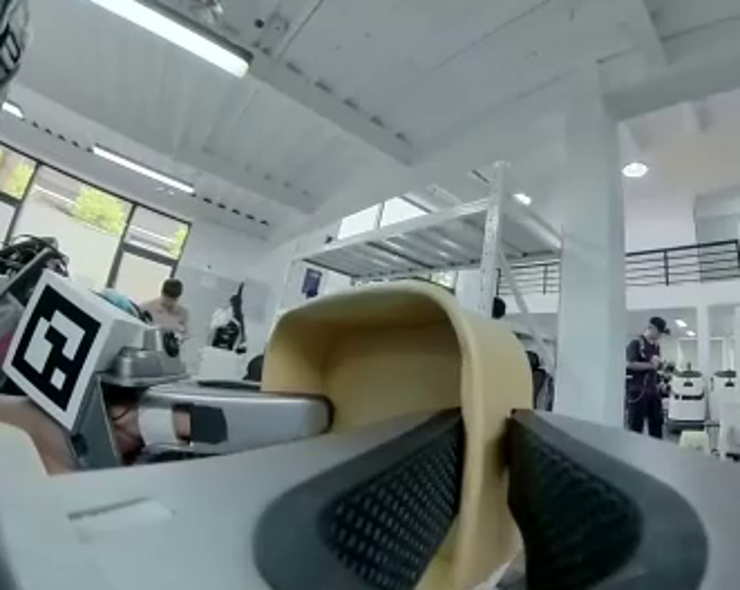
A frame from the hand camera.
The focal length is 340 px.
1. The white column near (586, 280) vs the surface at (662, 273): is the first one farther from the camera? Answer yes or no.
No
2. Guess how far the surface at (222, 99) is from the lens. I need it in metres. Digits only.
2.646
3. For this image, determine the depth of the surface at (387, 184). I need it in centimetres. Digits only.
290.6
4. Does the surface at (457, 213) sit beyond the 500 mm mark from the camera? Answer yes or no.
Yes
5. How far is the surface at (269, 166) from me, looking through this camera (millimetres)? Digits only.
3707
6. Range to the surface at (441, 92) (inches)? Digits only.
77.0
